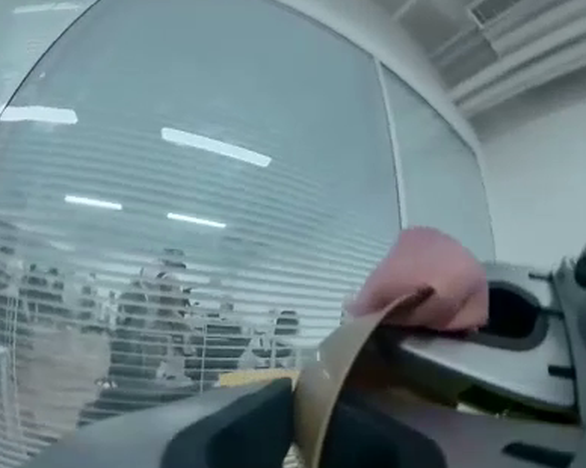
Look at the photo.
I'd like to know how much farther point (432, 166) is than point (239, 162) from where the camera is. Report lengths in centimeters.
43.1
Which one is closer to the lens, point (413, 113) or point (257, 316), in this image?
point (257, 316)
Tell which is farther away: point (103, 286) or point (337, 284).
point (337, 284)
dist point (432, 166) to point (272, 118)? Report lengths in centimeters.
74.7
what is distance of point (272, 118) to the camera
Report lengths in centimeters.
54.9
